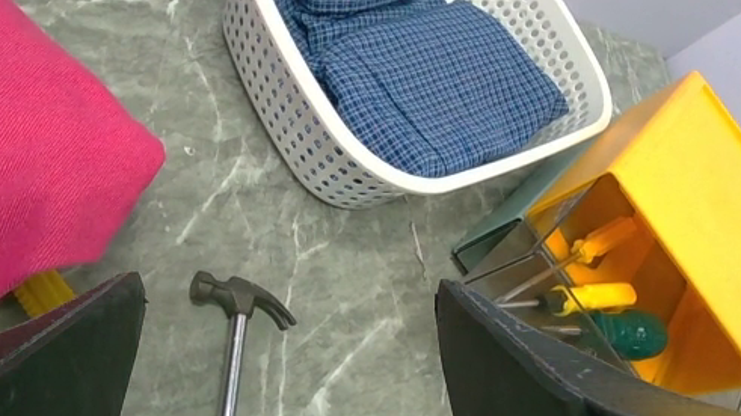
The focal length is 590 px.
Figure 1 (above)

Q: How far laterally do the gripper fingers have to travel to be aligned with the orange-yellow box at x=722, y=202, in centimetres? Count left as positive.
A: -30.6
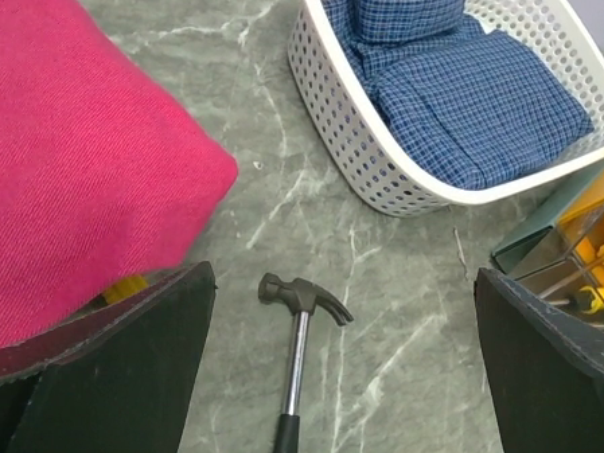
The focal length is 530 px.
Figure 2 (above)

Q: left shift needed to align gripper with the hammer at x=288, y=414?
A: yes
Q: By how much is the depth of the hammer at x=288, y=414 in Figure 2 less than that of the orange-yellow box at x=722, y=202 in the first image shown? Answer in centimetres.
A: 11.9
